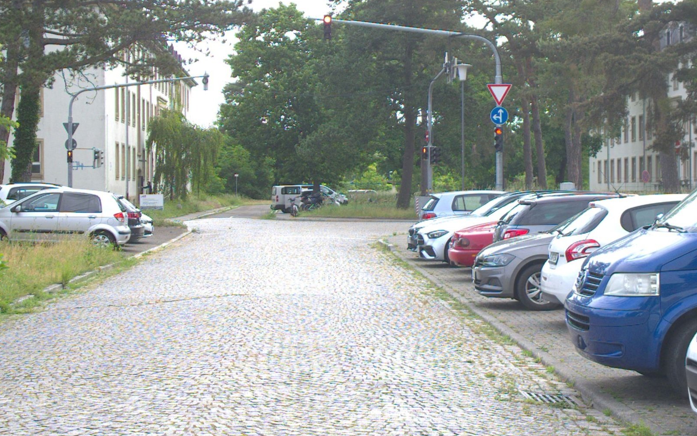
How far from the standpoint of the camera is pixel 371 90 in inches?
3082

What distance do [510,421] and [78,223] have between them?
2449cm

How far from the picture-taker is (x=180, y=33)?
5129 cm

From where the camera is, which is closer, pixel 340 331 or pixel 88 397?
pixel 88 397

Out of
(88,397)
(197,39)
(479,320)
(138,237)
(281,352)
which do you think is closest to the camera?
(88,397)

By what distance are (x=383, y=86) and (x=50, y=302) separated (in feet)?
186

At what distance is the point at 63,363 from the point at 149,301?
7040mm

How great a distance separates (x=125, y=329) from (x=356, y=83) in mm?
61804

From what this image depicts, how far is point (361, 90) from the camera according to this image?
258ft

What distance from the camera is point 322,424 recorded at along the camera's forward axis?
9873mm

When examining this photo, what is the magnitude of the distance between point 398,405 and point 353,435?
1386 millimetres

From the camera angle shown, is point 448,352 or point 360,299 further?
point 360,299

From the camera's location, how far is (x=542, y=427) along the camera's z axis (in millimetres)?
10263

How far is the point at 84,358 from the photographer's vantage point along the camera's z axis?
13448 millimetres

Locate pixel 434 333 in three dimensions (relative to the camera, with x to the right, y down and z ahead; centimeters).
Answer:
(93, 124, 1614)

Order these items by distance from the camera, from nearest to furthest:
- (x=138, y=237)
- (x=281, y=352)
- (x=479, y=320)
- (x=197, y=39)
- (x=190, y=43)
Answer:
(x=281, y=352)
(x=479, y=320)
(x=138, y=237)
(x=197, y=39)
(x=190, y=43)

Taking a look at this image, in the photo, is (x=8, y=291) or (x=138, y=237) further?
(x=138, y=237)

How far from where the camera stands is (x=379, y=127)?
75.5m

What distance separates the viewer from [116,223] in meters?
33.7

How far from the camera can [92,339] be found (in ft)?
49.5

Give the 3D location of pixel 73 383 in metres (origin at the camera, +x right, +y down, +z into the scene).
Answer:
(-2.19, 1.31, 11.79)

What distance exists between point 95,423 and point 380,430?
186cm

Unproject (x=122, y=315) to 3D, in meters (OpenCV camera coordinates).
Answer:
(-2.75, 1.18, 18.08)
